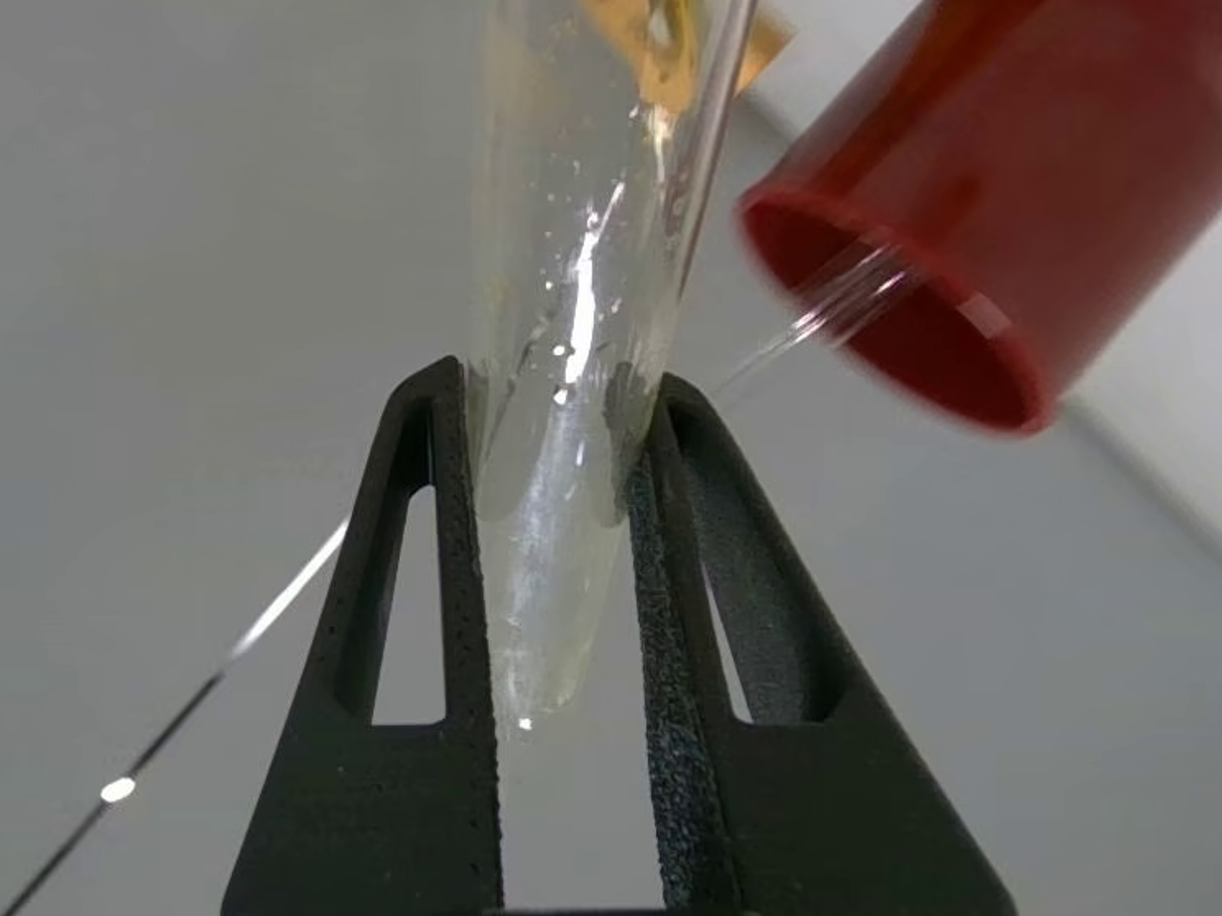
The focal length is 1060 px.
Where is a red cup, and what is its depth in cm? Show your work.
Position in the image: (1020, 163)
Edge pixels: (901, 26), (1182, 257)
Span in the image = √((1182 - 901)² + (257 - 26)²) = 364 px
Physical span ≈ 7.4 cm
Depth = focal length · physical span / span in the image = 1060 · 7.4 / 364 = 21.5 cm
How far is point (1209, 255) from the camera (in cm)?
28.9
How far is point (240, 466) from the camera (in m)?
0.417
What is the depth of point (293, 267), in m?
0.409
